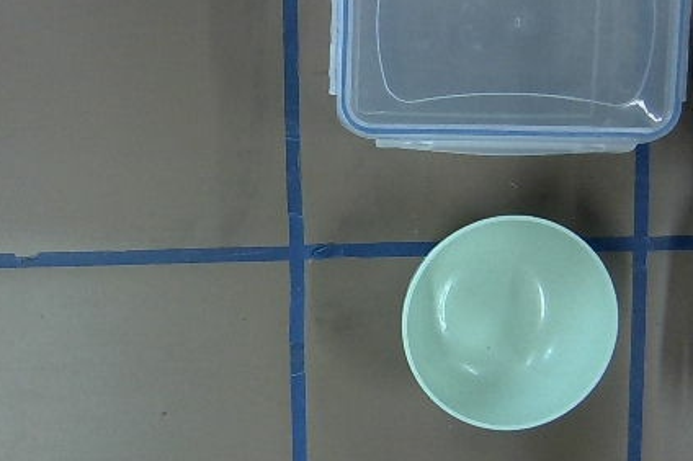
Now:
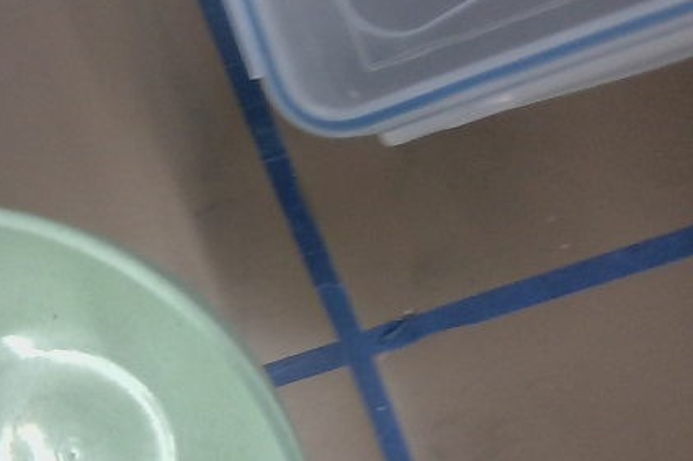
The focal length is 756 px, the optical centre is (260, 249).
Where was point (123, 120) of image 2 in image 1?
[217, 87]
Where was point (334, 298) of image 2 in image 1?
[295, 222]
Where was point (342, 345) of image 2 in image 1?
[290, 249]
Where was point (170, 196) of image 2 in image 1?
[227, 137]
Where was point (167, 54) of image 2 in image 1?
[255, 63]
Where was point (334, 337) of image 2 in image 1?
[287, 243]
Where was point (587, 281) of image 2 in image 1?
[420, 253]
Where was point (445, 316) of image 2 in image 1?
[348, 249]
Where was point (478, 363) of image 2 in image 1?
[355, 279]
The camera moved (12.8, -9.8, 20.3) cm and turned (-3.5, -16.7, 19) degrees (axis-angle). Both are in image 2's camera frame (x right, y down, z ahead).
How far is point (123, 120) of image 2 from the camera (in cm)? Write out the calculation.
Match in image 1: (217, 87)
Lens distortion: small
Without the rotation = (217, 87) rotated by (3.5, 16.7, -19) degrees = (377, 22)
Disparity in x = 377 - 123 = 254 px
Pixels from centre = 377 - 260 = 117 px
Depth = (focal length * move right - pixels from centre * move ahead) / disparity = (756 * 12.8 - 117 * 20.3) / 254 = (9676.8 - 2375.1) / 254 = 7301.7 / 254 = 28.7 cm
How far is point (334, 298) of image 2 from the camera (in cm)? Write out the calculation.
Match in image 1: (295, 222)
Lens distortion: small
Without the rotation = (295, 222) rotated by (3.5, 16.7, -19) degrees = (502, 125)
Disparity in y = 125 - 298 = -173 px
Pixels from centre = 125 - 249 = -124 px
Depth = (focal length * move down - pixels from centre * move ahead) / disparity = (756 * (-9.8) - (-124) * 20.3) / (-173) = (-7408.8 - (-2517.2)) / (-173) = -4891.6 / (-173) = 28.3 cm
